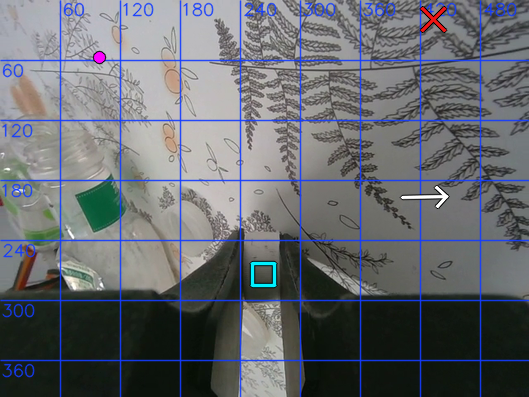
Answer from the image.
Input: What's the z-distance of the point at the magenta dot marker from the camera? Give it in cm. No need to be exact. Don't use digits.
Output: Eighteen centimetres
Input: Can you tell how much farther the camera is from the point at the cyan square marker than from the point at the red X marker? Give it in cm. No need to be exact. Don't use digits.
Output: Six centimetres
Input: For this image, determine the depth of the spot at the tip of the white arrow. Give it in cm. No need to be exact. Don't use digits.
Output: Nine centimetres
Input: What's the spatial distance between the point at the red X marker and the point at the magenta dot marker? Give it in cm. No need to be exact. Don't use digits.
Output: Seventeen centimetres
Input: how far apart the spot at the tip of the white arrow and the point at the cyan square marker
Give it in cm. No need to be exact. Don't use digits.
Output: Seven centimetres
